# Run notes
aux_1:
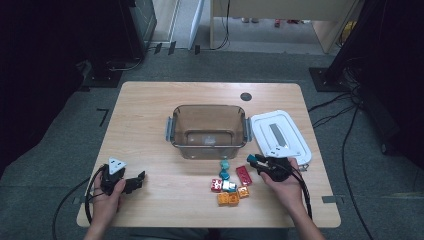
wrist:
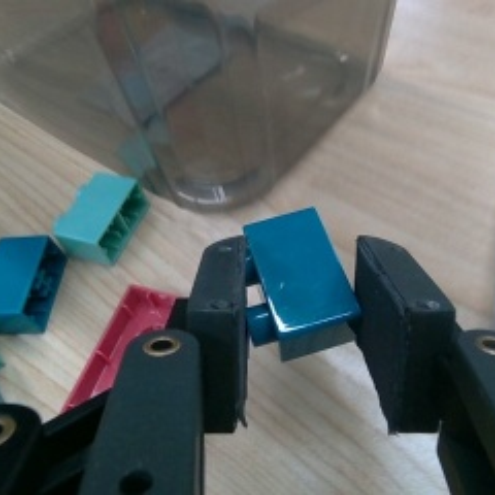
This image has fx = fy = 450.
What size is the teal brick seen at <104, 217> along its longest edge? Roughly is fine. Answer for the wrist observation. 4 centimetres
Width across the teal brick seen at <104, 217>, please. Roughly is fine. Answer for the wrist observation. 2 centimetres
